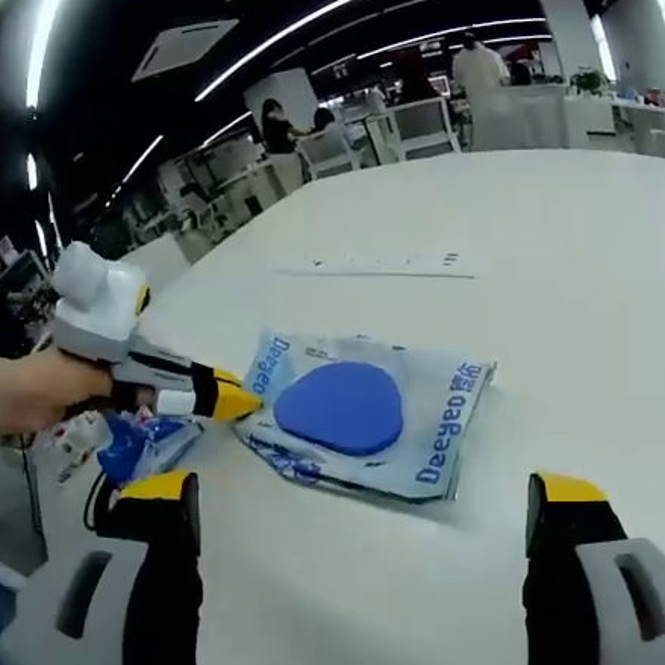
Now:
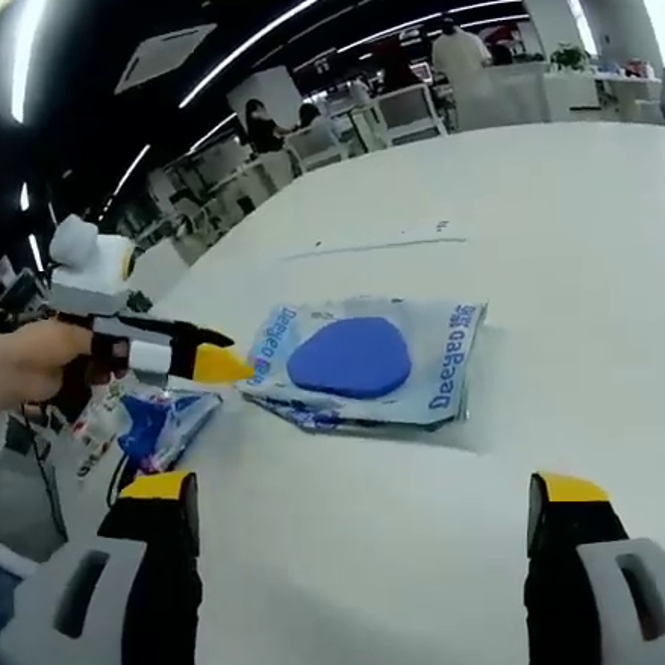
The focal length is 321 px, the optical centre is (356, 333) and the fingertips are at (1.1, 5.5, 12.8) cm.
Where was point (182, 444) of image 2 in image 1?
[160, 472]
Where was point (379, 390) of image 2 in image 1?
[365, 449]
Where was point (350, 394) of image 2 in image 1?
[335, 448]
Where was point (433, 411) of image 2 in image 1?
[421, 484]
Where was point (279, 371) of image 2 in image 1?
[265, 410]
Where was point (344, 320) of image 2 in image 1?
[339, 363]
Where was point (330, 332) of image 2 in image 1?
[323, 374]
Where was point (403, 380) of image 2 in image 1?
[392, 442]
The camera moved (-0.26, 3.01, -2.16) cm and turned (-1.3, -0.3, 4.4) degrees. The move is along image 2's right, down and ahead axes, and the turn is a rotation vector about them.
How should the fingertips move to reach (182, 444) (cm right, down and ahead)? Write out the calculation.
Match in image 1: (160, 472)
Lens distortion: too large to triangulate
Depth by eye ~ 25.9 cm
Right of the camera ~ -16.5 cm
Down from the camera ~ 10.5 cm
Offset = (right, down, depth) - fingertips = (-16.5, 10.5, 25.9) - (1.1, 5.5, 12.8) = (-17.6, 5.0, 13.1) cm
Would the fingertips close on that exact spot? no
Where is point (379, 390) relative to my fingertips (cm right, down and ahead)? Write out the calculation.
Match in image 1: (365, 449)
Lens distortion: too large to triangulate
Depth by eye ~ 21.7 cm
Right of the camera = (x - centre x) * depth / focal length = (379 - 356) * 21.7 / 321 = 1.6 cm
Down from the camera = (y - centre y) * depth / focal length = (390 - 333) * 21.7 / 321 = 3.9 cm
Offset = (right, down, depth) - fingertips = (1.6, 3.9, 21.7) - (1.1, 5.5, 12.8) = (0.5, -1.6, 8.9) cm
Would the fingertips close on that exact spot? no
